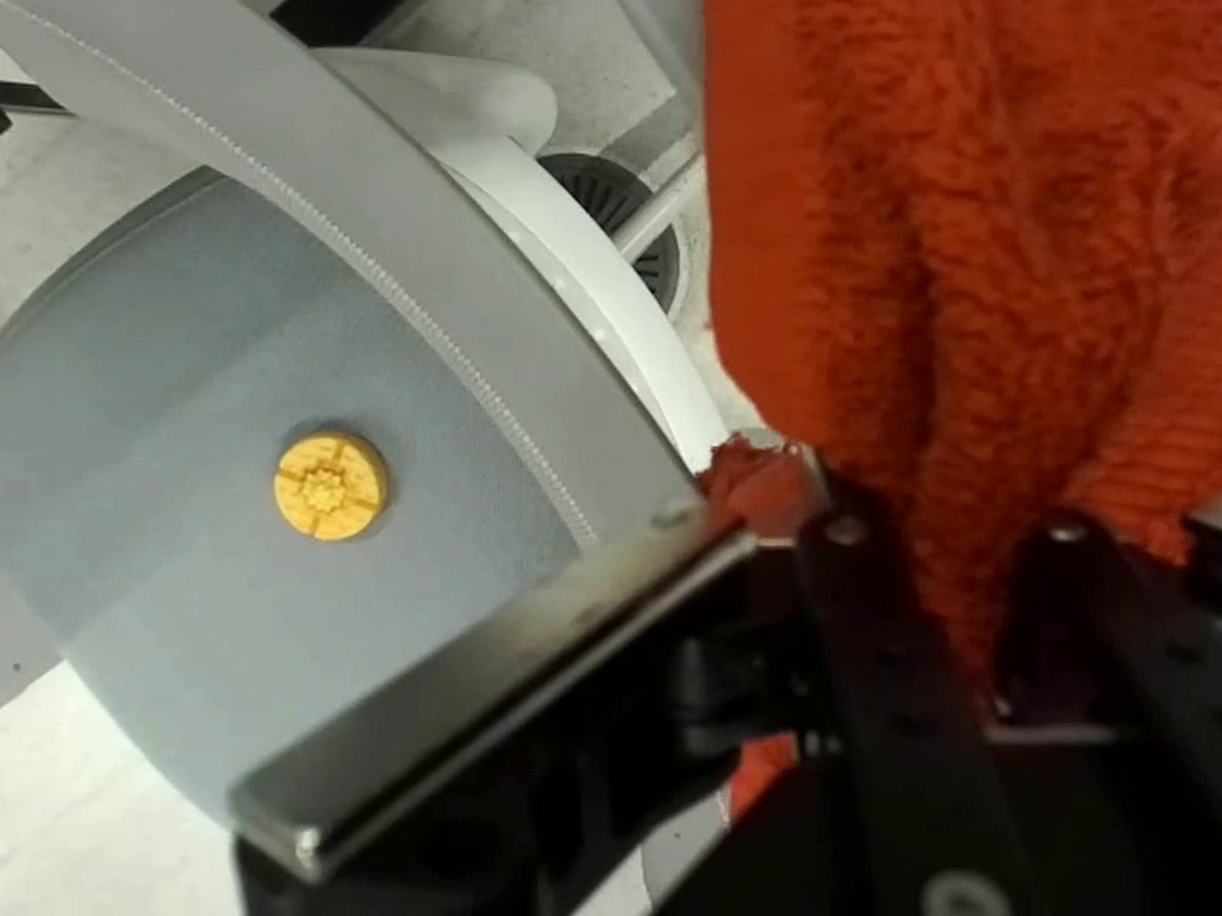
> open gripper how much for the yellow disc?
7.5 centimetres wide.
